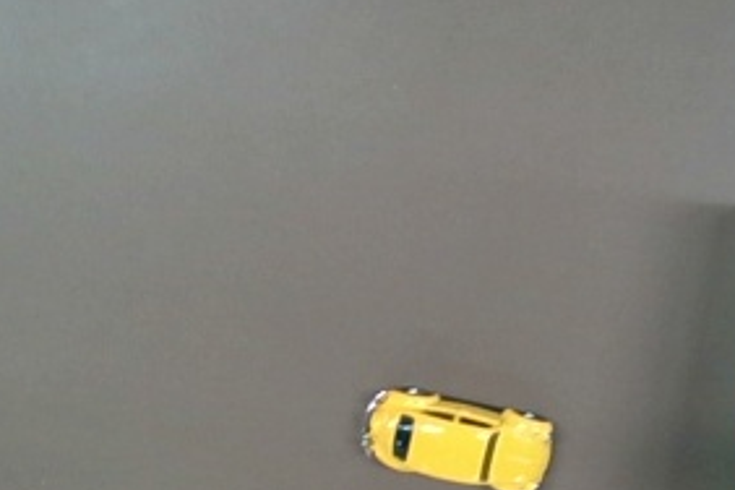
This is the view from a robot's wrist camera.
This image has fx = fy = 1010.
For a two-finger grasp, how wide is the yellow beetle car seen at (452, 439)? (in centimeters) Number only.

4.6

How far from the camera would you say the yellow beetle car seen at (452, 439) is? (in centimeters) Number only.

55.5

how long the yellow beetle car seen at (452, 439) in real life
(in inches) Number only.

4.1

